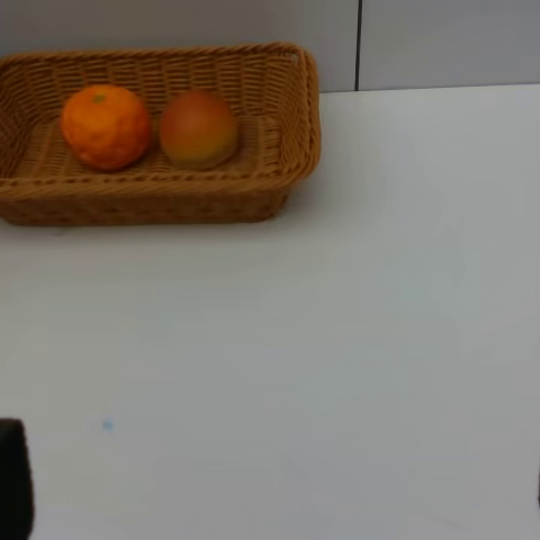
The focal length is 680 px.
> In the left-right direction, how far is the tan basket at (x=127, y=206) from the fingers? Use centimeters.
left by 10.8 centimeters
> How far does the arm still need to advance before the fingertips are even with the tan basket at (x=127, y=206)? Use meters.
0.416 meters
